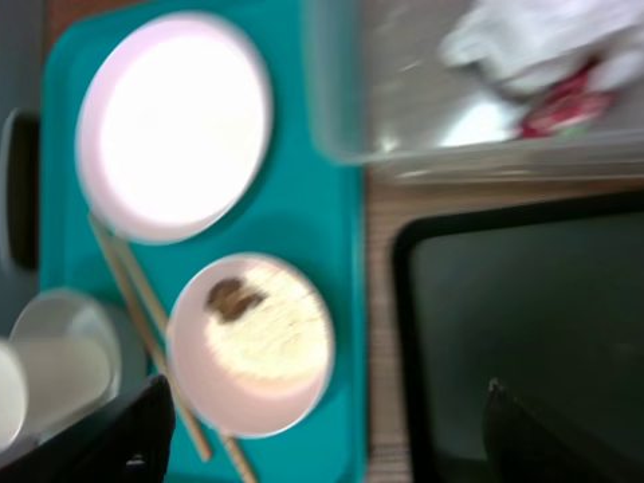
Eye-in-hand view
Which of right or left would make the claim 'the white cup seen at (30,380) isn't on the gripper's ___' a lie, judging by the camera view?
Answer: left
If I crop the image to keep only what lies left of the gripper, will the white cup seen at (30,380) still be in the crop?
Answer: yes
